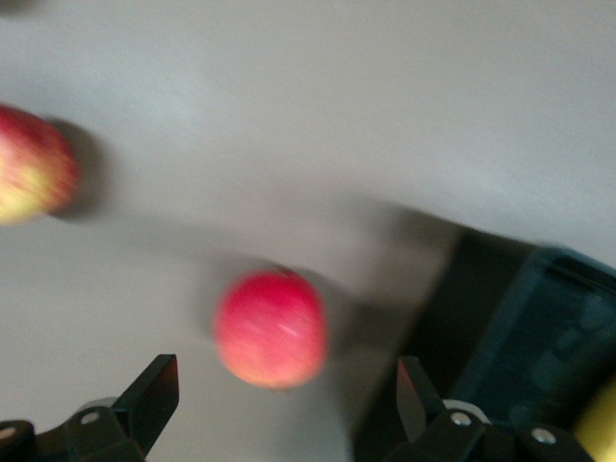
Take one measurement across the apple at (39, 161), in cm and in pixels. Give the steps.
Real size ≈ 6.1 cm
Edges: (39, 117), (39, 213)
Size in the image = 213 − 117 = 96 px
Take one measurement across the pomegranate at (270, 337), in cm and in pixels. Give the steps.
Real size ≈ 7.6 cm
Edges: (270, 271), (270, 388)
Size in the image = 388 − 271 = 117 px
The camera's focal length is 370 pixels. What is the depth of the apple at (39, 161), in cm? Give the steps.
Distance from the camera = focal length × real size / size in the image = 370 × 6.1 / 96 = 23.5 cm
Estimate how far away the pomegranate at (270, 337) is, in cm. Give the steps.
Distance from the camera = focal length × real size / size in the image = 370 × 7.6 / 117 = 24.0 cm
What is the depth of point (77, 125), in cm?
26.5
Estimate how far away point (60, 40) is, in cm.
25.3
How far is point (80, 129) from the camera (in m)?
0.266
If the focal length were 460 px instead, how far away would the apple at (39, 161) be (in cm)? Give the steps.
Distance from the camera = focal length × real size / size in the image = 460 × 6.1 / 96 = 29.2 cm
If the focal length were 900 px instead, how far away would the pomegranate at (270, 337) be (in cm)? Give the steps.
Distance from the camera = focal length × real size / size in the image = 900 × 7.6 / 117 = 58.5 cm
